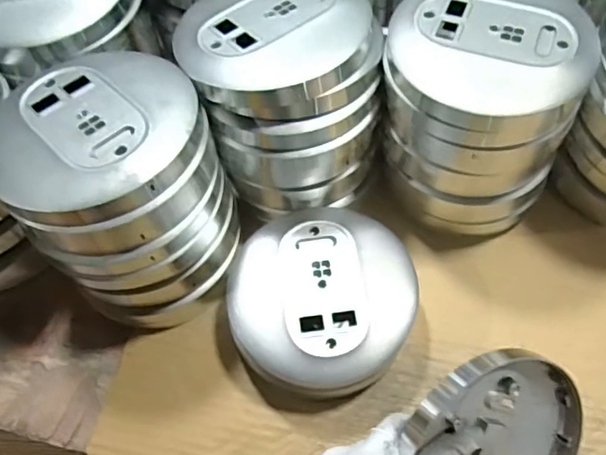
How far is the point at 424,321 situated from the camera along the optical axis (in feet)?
1.39

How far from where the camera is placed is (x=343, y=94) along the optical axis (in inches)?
15.56

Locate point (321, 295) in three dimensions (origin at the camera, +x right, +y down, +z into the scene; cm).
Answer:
(1.3, 4.8, 38.8)

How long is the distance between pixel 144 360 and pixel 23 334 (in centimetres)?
10.4

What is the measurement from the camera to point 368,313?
380mm

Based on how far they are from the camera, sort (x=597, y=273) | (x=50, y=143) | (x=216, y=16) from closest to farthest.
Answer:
(x=50, y=143), (x=216, y=16), (x=597, y=273)

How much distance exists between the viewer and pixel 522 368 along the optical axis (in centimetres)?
33.3

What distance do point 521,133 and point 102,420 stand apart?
0.36 metres

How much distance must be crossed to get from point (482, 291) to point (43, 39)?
0.38 metres

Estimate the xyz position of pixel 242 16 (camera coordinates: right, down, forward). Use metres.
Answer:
(-0.040, -0.143, 0.386)

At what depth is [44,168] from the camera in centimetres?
33.3

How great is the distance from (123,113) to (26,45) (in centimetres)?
12.6

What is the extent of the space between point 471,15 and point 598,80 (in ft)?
0.32

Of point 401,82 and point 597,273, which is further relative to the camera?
point 597,273

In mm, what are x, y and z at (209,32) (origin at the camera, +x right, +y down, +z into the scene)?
(-62, -129, 379)

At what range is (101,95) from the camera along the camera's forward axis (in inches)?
14.16

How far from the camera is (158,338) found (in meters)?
0.44

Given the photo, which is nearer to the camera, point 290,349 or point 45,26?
point 290,349

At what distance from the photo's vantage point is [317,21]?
370mm

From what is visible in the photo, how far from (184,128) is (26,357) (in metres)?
0.24

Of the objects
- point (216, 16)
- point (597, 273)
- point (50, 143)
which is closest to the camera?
point (50, 143)

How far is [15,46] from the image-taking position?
412 mm

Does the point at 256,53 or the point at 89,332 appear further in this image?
the point at 89,332
